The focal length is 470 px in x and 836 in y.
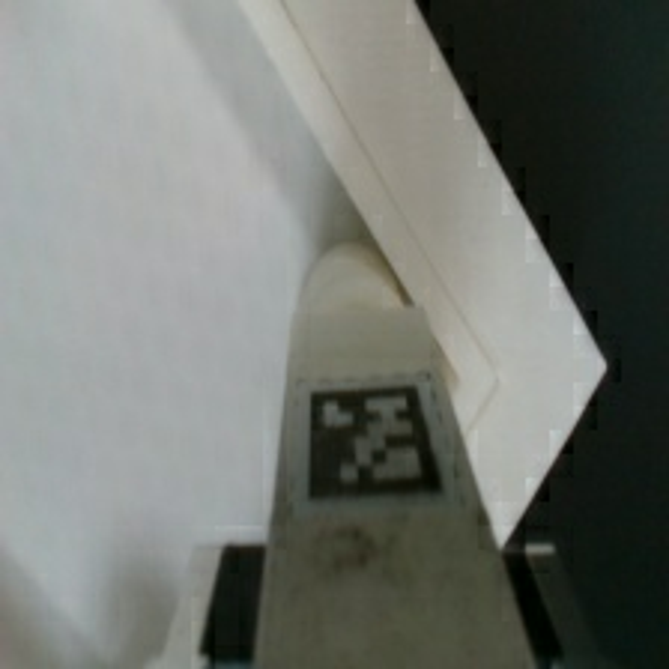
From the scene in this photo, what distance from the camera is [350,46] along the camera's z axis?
0.346ft

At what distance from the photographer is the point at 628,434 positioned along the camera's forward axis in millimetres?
155

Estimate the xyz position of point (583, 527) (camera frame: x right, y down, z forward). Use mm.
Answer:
(82, 37, 159)

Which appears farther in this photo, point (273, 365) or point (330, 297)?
point (273, 365)

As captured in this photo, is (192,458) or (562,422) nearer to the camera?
(562,422)

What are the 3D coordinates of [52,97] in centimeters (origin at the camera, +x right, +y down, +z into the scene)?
(-7.8, -3.5, 12.9)

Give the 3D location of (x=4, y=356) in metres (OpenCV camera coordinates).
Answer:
(-0.099, 0.005, 0.140)

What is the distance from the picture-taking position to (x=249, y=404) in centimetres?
14.6

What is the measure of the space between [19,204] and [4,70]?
0.067 ft

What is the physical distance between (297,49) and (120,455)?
91 mm

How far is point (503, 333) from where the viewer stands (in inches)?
4.64

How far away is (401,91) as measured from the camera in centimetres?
10.7

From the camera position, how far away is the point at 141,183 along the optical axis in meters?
0.133

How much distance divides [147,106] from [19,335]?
0.055m

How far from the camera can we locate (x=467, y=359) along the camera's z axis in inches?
4.67

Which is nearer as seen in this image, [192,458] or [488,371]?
[488,371]

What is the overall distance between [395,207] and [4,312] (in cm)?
11.5

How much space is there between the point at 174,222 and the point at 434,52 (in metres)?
0.077

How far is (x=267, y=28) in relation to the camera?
0.342ft

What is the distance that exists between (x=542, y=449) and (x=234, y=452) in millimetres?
89

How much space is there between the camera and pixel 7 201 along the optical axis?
132mm
